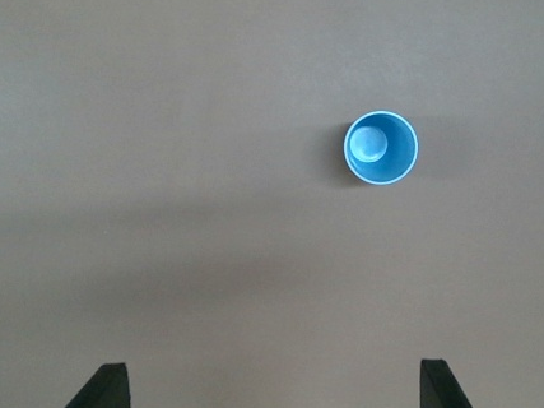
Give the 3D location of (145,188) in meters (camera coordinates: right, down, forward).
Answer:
(-0.163, -0.021, 0.656)

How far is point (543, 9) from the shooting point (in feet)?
1.92

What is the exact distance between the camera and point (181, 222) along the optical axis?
66.0 cm

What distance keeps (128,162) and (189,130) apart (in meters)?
0.09

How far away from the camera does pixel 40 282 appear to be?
2.247ft

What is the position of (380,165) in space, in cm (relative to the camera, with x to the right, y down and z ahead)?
(13.5, -4.8, 60.3)

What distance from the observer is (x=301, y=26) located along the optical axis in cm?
61.1

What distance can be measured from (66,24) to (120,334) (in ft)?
1.35

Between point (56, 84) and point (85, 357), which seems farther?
point (85, 357)

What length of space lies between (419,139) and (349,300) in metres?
0.23

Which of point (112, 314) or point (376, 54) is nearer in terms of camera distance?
point (376, 54)

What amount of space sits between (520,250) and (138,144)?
521mm

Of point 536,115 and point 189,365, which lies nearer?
point 536,115

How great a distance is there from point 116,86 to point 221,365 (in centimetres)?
39.5

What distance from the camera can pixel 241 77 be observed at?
2.053 ft

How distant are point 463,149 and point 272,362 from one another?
0.38 metres

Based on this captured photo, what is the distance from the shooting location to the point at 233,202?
65.1 centimetres

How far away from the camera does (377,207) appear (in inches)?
25.16

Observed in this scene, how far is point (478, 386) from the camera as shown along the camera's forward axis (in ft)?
2.18

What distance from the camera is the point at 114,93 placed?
0.64 metres

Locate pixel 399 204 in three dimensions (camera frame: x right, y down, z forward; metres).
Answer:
(0.167, 0.001, 0.637)
